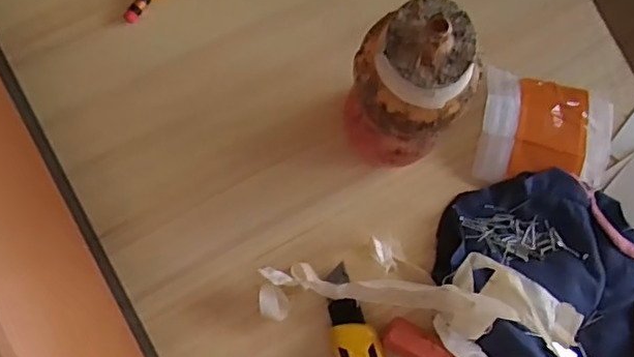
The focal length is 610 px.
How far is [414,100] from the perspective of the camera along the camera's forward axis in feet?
0.892

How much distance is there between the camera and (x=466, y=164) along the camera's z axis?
0.412 meters

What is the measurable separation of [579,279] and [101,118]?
1.081 ft

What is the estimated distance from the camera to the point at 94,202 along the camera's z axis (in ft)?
1.349

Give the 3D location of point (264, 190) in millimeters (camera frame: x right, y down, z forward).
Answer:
(-33, 9, 415)

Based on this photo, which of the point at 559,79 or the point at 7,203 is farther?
the point at 559,79

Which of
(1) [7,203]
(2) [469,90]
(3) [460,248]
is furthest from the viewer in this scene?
(3) [460,248]

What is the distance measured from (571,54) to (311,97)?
0.626 feet

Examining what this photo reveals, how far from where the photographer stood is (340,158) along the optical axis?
0.417 m

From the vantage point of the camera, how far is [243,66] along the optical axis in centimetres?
42.6

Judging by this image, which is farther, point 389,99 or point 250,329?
point 250,329

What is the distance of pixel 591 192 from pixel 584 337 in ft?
0.329

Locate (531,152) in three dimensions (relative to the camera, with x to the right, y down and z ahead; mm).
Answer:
(146, -18, 403)

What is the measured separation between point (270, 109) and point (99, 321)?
17.5cm

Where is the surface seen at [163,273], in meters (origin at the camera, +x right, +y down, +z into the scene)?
(-0.096, 0.061, 0.406)

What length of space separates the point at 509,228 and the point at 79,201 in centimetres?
27.8

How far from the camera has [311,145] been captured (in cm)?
41.9

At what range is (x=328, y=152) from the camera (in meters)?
0.418

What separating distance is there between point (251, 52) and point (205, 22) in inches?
1.36

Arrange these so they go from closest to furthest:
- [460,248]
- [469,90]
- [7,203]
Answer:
1. [469,90]
2. [7,203]
3. [460,248]

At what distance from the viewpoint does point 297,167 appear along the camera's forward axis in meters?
0.417

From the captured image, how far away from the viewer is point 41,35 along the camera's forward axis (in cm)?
42.4

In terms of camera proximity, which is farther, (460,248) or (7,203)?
(460,248)
